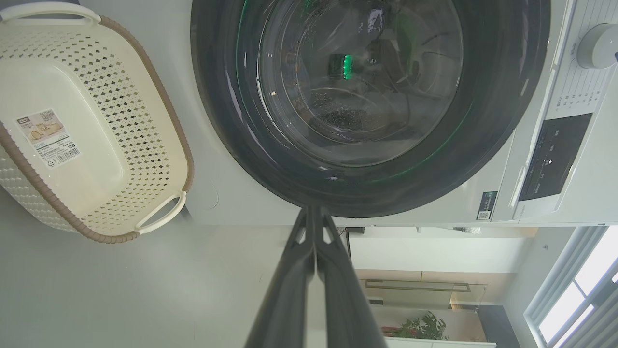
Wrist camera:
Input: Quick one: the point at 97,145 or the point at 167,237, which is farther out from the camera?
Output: The point at 167,237 is further away.
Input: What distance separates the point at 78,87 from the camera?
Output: Close to 36.2 cm.
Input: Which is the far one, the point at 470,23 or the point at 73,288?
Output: The point at 73,288, I'd say.
